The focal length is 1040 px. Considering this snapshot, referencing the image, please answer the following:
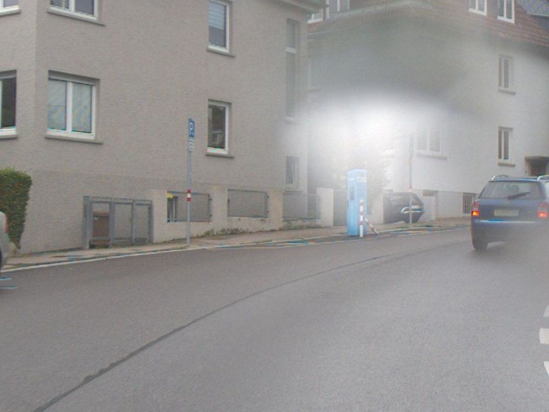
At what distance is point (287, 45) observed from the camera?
34.3 metres

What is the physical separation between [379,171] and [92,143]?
494 inches

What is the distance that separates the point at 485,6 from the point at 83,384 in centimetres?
3972

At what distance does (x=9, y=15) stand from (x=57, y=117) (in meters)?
2.76

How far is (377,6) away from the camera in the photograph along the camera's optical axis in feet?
138

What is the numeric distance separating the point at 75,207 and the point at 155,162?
3.24 meters

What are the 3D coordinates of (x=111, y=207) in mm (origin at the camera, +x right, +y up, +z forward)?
(-4350, -40, 27669)

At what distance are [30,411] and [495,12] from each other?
4091cm

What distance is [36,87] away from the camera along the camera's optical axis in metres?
25.7

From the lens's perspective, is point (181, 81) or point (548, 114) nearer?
point (181, 81)

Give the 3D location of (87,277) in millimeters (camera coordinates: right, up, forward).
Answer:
(-2925, -1060, 16266)

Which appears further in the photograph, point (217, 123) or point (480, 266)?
point (217, 123)

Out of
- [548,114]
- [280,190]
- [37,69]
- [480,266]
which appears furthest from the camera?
[548,114]

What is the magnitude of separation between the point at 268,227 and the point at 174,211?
10.7 ft

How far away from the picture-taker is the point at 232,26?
32.1m

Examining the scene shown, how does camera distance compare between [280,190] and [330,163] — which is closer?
[280,190]

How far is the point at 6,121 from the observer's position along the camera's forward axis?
30649 mm

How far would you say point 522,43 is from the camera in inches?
1773

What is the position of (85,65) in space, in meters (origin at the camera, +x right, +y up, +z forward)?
(-4.94, 3.50, 26.96)

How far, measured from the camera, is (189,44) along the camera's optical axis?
30345mm

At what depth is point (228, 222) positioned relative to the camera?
99.2ft

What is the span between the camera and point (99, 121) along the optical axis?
2750 cm

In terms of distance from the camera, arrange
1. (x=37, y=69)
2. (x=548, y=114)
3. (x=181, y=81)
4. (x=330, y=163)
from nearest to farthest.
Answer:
(x=37, y=69) → (x=181, y=81) → (x=330, y=163) → (x=548, y=114)
